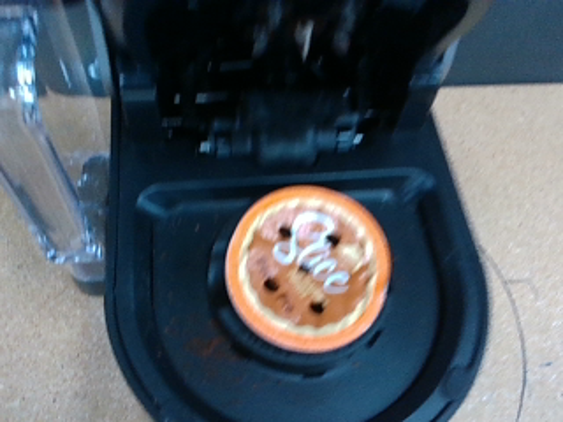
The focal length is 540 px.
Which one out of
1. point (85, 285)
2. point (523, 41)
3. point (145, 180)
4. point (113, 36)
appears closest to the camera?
point (113, 36)

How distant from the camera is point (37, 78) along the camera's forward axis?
210mm

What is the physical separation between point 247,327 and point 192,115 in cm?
8.1

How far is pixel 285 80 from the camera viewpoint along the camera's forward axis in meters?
0.179

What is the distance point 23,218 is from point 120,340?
13.2 cm

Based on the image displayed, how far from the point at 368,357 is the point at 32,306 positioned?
0.349 metres

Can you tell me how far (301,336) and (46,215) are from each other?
15.7 centimetres

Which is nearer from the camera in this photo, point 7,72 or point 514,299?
point 7,72

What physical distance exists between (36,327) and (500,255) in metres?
0.399

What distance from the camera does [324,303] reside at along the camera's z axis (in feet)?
0.526

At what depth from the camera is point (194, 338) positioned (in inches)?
6.48

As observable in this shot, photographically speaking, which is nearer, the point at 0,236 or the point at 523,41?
the point at 0,236

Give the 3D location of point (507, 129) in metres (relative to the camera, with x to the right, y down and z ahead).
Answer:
(0.229, -0.086, 0.572)

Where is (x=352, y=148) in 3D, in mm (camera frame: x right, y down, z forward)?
(23, -22, 195)

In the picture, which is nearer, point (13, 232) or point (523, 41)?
point (13, 232)

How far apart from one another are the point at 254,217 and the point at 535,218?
1.405 ft

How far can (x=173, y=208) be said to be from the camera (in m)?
0.185

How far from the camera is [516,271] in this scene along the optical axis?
1.599 ft

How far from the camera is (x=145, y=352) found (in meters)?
0.153

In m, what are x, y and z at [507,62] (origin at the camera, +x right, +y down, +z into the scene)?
(0.227, -0.155, 0.568)

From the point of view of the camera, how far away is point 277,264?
16.3 centimetres

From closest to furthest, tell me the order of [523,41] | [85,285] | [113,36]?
[113,36], [85,285], [523,41]

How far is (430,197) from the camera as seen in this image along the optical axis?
0.630ft
